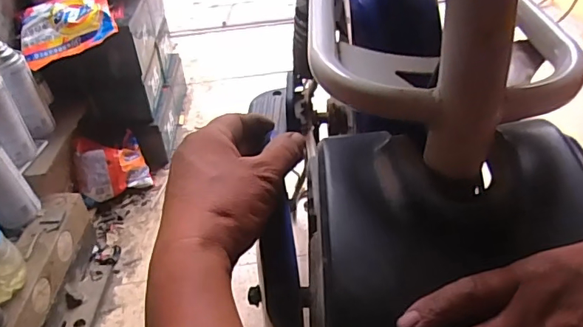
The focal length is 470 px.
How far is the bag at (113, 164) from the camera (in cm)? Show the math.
Endpoints: (75, 174), (141, 152)
Actual span ≈ 12.9 cm
Span in the image = √((141 − 75)² + (174 − 152)²) = 70 px
Depth = focal length × actual span / span in the image = 470 × 12.9 / 70 = 86.6 cm
